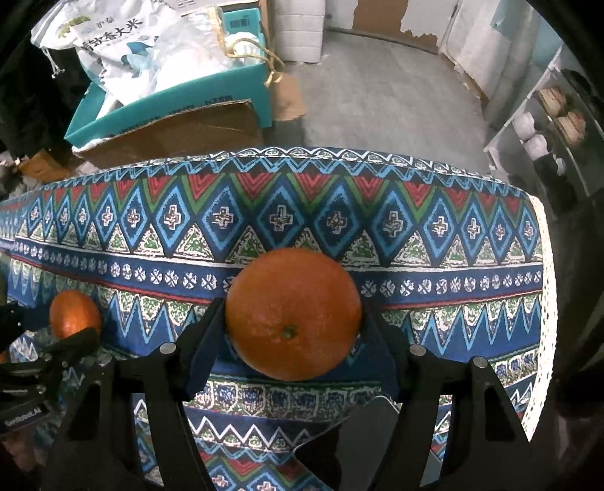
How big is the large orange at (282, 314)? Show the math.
True size ≈ 6.2 cm
Endpoints: (225, 314), (361, 314)
Size in pixels = 361 - 225 = 136 px
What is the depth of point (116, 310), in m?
0.139
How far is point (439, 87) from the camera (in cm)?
75.1
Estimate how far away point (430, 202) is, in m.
0.138
